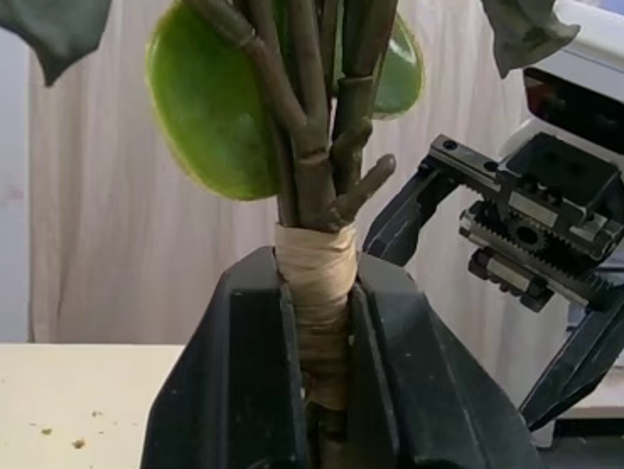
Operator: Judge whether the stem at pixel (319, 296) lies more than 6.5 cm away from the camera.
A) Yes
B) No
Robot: A
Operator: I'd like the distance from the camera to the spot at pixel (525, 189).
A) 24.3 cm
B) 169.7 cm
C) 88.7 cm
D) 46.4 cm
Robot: A
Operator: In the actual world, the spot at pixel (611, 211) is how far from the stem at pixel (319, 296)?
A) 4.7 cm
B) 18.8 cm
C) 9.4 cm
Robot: B
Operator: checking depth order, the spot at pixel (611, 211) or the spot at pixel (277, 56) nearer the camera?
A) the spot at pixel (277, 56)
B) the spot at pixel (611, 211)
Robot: A
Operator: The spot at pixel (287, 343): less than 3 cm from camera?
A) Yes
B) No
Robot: B
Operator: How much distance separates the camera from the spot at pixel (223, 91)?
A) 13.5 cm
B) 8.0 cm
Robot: B
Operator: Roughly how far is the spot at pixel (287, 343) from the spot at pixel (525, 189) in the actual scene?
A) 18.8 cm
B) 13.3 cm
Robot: A
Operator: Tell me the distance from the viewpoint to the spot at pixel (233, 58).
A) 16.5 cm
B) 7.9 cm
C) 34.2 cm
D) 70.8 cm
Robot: B
